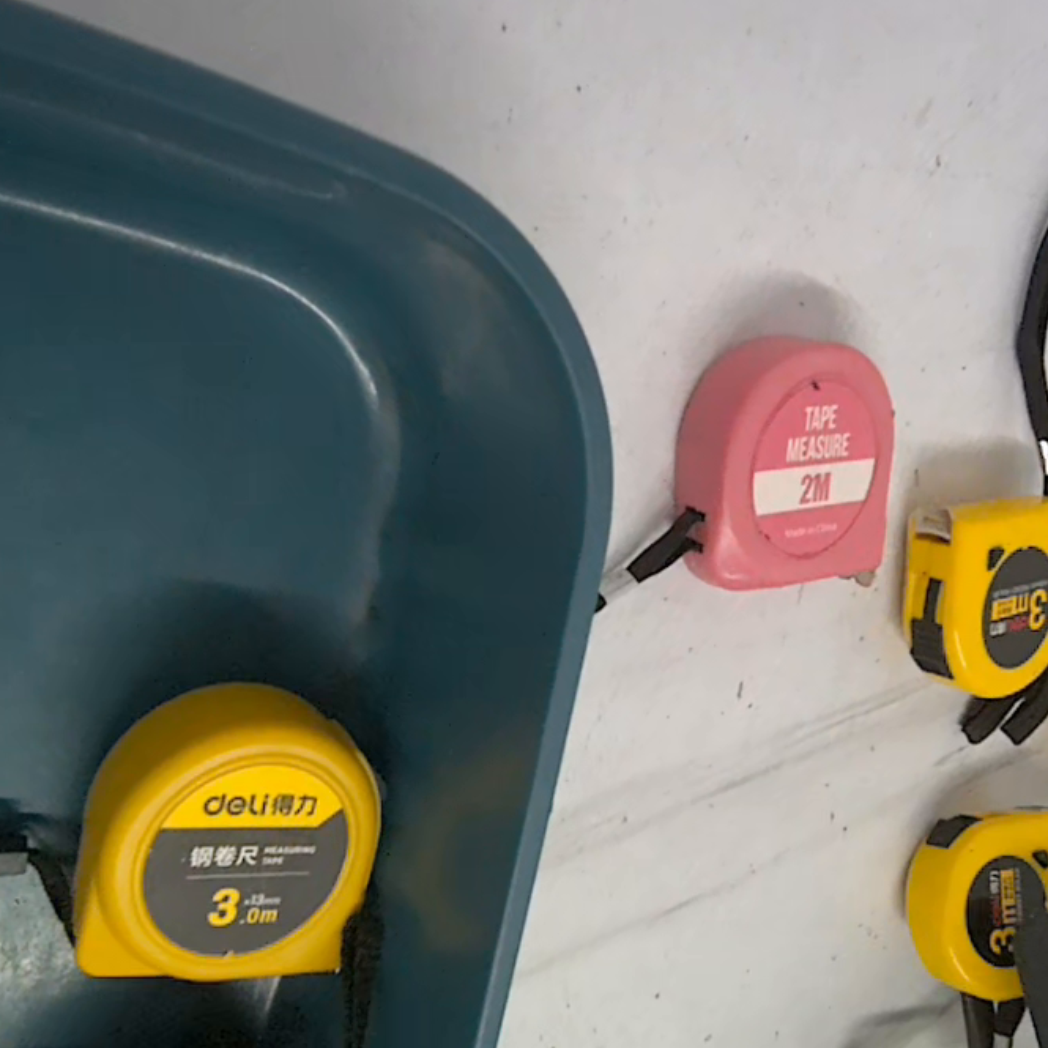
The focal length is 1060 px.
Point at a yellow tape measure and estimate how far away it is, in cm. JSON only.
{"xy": [226, 861], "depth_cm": 20.1}
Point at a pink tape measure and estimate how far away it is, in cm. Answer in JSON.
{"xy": [784, 448], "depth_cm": 25.7}
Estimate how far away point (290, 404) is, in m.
0.208
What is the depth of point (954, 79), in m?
0.276
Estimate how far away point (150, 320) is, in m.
0.190
